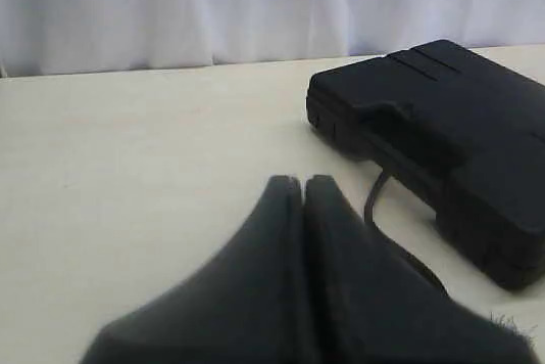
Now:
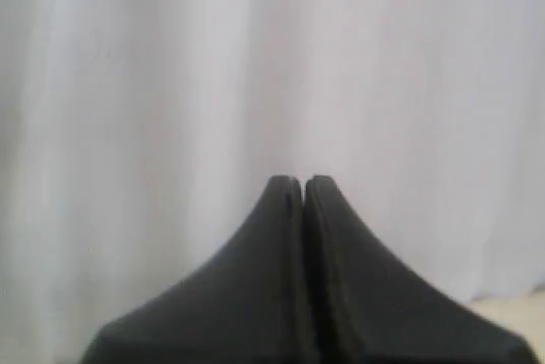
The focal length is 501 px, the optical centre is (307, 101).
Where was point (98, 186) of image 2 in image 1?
out of view
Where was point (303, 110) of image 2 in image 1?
out of view
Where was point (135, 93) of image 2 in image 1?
out of view
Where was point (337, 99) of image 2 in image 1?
out of view
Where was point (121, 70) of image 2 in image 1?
out of view
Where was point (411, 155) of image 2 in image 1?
out of view
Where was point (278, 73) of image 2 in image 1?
out of view
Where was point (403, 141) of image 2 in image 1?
out of view
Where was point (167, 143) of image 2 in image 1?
out of view
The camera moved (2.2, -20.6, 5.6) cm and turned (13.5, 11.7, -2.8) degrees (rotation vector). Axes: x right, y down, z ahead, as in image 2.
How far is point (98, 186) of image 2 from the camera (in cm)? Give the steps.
Same point in image 1: out of view, so can't triangulate
Depth by eye ≈ 48.5 cm
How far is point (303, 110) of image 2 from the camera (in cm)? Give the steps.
Same point in image 1: out of view, so can't triangulate
Depth by eye ≈ 54.6 cm
